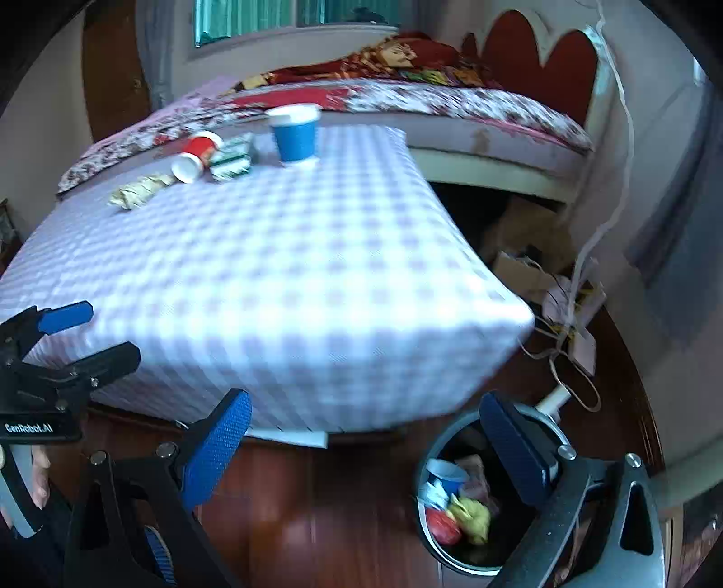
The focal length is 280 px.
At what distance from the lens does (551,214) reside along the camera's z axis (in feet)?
2.57

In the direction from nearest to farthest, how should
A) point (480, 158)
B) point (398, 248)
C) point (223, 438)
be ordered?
1. point (223, 438)
2. point (398, 248)
3. point (480, 158)

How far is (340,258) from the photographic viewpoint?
7.94 inches

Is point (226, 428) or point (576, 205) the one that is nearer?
point (226, 428)

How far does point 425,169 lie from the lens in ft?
2.21

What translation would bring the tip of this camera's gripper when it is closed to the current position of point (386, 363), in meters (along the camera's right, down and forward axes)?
(0.015, 0.001, 0.070)

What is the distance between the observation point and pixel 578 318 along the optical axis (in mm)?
669

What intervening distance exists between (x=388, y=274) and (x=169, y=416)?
366 mm

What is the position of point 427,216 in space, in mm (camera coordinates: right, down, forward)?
(58, -87, 240)

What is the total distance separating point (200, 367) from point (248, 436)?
310 millimetres

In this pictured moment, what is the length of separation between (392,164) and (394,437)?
0.43m

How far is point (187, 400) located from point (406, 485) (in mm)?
420

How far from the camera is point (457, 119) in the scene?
0.55 meters

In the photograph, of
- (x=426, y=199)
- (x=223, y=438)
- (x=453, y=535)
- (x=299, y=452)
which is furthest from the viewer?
(x=299, y=452)

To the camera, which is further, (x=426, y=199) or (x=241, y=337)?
(x=426, y=199)

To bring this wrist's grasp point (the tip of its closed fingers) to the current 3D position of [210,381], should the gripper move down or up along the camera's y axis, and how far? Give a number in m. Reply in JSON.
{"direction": "down", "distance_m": 0.022}

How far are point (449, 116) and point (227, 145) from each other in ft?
1.72

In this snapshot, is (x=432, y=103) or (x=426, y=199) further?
(x=432, y=103)

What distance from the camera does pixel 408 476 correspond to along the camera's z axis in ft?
1.54

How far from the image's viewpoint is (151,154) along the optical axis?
0.51m

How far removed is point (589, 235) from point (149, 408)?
1.23 m

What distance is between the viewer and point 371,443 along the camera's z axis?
0.46 m

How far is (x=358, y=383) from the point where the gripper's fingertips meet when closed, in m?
0.10

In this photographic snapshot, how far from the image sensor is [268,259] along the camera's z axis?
20.4cm

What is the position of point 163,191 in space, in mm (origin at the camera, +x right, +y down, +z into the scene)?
(-329, -197, 335)

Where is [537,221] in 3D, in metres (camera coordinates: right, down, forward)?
(0.621, -0.322, 0.817)

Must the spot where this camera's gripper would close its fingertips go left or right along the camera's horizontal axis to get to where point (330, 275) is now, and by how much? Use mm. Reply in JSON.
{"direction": "left", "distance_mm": 24}
